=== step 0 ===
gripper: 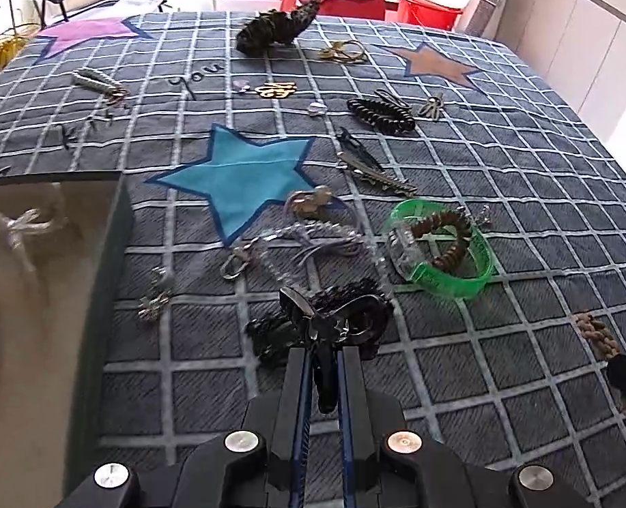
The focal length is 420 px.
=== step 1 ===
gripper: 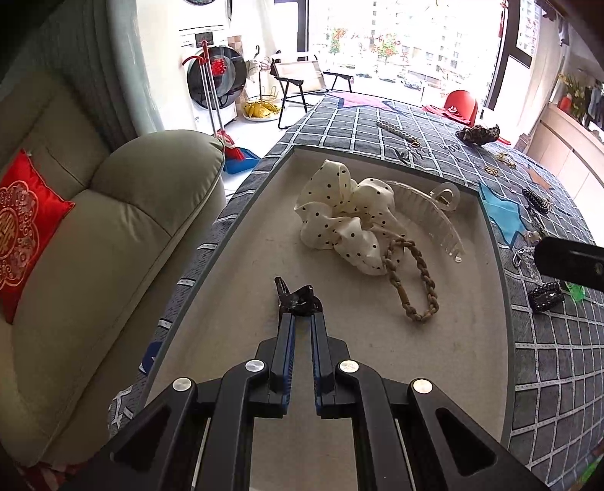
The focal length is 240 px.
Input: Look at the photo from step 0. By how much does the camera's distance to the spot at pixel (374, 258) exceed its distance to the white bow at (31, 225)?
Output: Roughly 57 millimeters farther from the camera.
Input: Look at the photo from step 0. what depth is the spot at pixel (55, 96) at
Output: 357 millimeters or so.
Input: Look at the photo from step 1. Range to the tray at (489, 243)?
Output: 164 millimeters.
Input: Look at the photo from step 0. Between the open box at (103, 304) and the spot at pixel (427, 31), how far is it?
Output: Roughly 619 millimeters in a straight line.
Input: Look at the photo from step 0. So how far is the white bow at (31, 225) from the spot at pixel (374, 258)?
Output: It's about 213 millimeters.
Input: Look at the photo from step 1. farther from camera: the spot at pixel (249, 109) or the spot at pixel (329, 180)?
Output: The spot at pixel (249, 109) is further away.
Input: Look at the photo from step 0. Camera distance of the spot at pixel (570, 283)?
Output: I'd estimate 274 millimeters.
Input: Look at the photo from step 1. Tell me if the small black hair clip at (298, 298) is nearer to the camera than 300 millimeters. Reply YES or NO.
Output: YES
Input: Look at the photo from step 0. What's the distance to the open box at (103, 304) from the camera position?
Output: 198 millimeters, roughly.
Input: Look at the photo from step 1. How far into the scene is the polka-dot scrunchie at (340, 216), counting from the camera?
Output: 178 millimeters from the camera.
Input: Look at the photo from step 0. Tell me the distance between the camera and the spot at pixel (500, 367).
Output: The depth is 223 millimeters.
